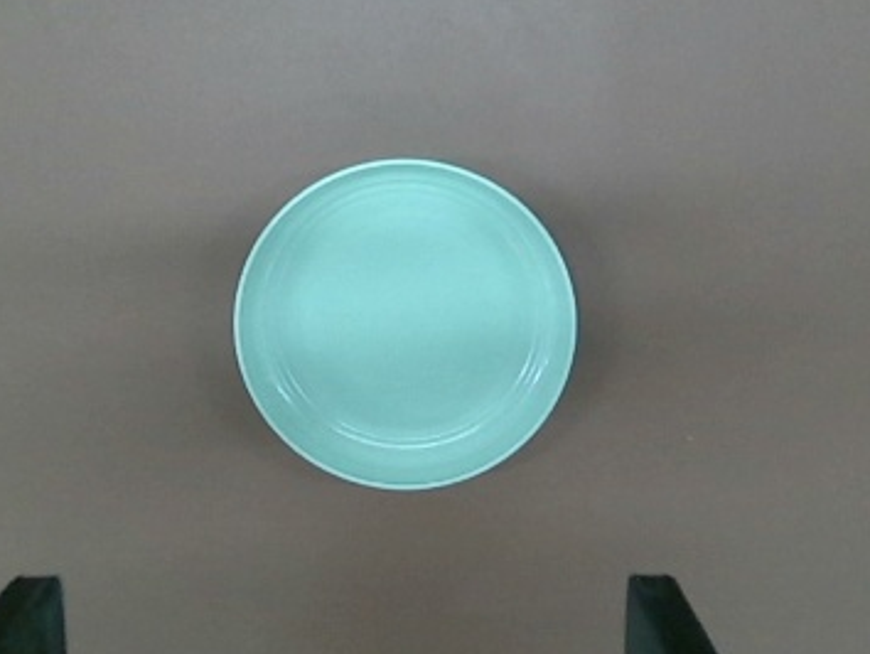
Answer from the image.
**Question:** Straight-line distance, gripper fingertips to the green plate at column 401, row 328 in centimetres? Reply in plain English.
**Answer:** Estimated at 41cm.

